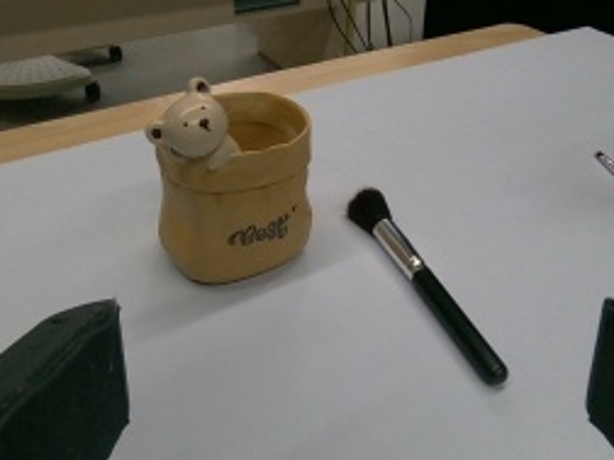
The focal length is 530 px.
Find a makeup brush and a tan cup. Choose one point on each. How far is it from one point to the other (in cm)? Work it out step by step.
Makeup brush: at (369, 205), depth ≈ 32.2 cm
Tan cup: at (235, 217), depth ≈ 26.0 cm
Gap in the image plane ≈ 7.5 cm
Depth gap = 32.2 − 26.0 = 6.2 cm
Straight-line distance = √(gap in the image plane² + depth gap²) = √(7.5² + 6.2²) = 9.7 cm
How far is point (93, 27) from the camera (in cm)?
129.9
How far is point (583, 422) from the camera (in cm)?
23.1
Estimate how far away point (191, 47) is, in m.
2.161
